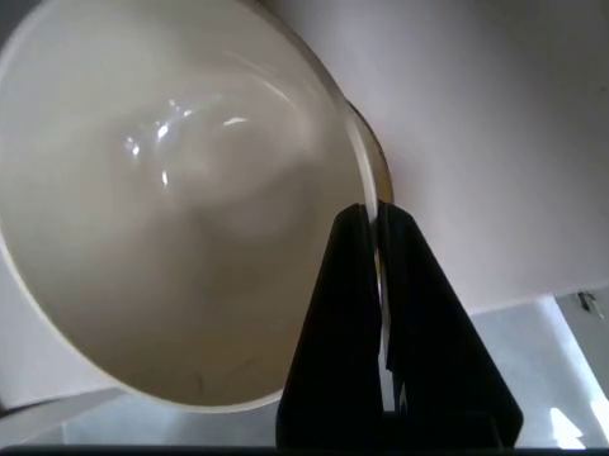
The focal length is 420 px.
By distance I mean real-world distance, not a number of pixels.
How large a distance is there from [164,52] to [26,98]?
0.176ft

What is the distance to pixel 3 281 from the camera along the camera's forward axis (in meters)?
0.261

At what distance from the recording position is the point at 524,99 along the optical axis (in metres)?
0.183

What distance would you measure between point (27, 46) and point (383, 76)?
0.140 metres

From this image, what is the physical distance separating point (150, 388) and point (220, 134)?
0.109 meters

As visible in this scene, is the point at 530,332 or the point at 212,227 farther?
the point at 530,332

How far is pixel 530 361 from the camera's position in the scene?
55.0 cm

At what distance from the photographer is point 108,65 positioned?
17.5 cm

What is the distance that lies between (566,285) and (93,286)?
0.683 feet

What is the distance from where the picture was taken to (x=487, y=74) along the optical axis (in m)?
0.185

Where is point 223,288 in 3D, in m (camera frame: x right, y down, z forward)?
(-0.036, 0.027, 0.195)

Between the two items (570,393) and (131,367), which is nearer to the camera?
(131,367)

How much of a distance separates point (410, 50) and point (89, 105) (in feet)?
0.462

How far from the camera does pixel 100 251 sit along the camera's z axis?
0.188m

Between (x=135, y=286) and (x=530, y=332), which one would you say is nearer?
(x=135, y=286)

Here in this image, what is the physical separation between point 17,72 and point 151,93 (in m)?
0.046

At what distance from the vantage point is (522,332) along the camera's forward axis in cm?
55.3

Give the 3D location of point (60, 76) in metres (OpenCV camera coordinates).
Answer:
(-0.093, -0.058, 0.170)

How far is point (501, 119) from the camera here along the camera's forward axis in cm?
18.6

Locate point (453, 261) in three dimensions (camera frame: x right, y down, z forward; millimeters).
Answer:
(72, 16, 197)

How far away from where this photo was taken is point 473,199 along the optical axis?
19.3 cm
